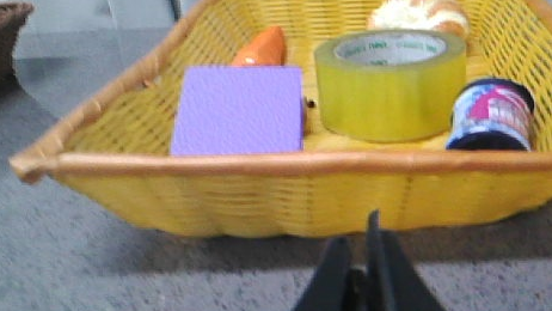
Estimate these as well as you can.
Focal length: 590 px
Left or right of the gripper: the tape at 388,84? right
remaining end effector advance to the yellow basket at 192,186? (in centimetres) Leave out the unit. 13.9
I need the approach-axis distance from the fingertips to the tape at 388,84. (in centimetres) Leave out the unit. 26.7
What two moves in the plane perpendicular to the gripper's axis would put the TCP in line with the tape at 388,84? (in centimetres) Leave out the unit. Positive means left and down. -1.9, +4.2
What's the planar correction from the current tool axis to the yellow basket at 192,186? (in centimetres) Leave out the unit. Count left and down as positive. +7.6, +5.0
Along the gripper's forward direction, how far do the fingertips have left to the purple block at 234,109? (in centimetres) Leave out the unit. 17.5
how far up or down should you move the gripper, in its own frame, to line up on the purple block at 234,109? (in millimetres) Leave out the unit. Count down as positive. +26
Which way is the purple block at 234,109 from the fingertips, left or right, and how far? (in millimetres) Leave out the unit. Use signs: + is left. +62
